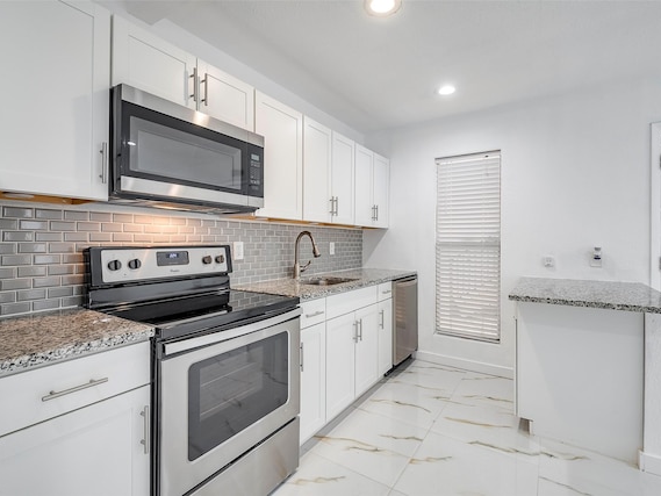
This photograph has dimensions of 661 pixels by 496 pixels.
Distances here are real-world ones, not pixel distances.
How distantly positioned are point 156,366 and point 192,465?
0.41 m

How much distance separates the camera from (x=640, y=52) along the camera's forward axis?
226 centimetres

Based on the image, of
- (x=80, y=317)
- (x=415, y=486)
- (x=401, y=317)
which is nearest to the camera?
(x=80, y=317)

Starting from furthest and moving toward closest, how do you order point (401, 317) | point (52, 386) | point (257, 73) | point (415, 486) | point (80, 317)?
point (401, 317)
point (257, 73)
point (415, 486)
point (80, 317)
point (52, 386)

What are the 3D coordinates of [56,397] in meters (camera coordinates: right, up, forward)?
(-0.75, -0.41, 0.95)

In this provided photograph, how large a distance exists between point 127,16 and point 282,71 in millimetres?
1015

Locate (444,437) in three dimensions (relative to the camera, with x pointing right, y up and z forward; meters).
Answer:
(0.72, -1.19, 2.19)

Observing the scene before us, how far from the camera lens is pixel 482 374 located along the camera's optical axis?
3230 millimetres

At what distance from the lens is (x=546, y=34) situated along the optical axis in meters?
2.03

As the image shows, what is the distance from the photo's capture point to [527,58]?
91.1 inches

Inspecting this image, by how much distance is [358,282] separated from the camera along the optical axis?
2.51 metres

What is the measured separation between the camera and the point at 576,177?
9.34ft

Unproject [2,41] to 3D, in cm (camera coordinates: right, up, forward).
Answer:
(-105, 66, 111)

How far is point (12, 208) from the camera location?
136cm

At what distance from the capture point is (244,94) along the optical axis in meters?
1.95

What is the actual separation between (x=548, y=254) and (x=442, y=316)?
1.11 metres

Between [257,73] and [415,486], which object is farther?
[257,73]

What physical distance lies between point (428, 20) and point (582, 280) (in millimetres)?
2313

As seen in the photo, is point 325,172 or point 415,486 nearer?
point 415,486

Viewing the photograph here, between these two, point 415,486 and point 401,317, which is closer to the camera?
point 415,486

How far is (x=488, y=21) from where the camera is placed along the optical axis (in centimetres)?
191

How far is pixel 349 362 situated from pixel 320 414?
0.42 meters

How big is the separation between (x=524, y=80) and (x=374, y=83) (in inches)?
44.6
